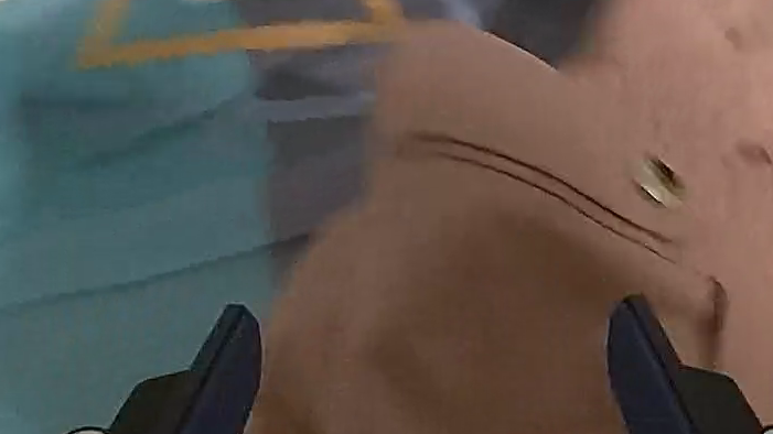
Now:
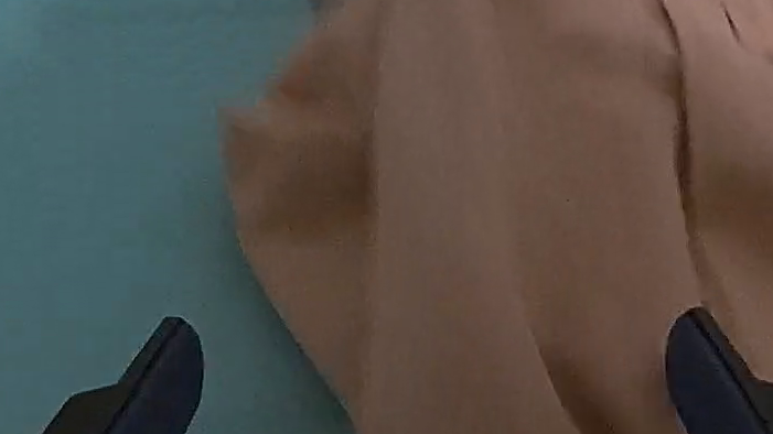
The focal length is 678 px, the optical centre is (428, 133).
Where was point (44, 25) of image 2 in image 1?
[23, 300]
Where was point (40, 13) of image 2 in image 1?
[17, 284]
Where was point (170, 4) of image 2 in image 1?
[130, 264]
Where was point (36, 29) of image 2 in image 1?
[17, 304]
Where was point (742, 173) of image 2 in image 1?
out of view
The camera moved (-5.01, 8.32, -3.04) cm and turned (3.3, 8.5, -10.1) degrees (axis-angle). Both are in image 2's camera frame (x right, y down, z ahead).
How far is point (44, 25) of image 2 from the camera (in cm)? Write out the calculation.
Same point in image 1: (23, 300)
Lens distortion: too large to triangulate
Depth by eye ≈ 21.7 cm
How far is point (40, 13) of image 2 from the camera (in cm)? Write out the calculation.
Same point in image 1: (17, 284)
Lens distortion: too large to triangulate
Depth by eye ≈ 22.0 cm
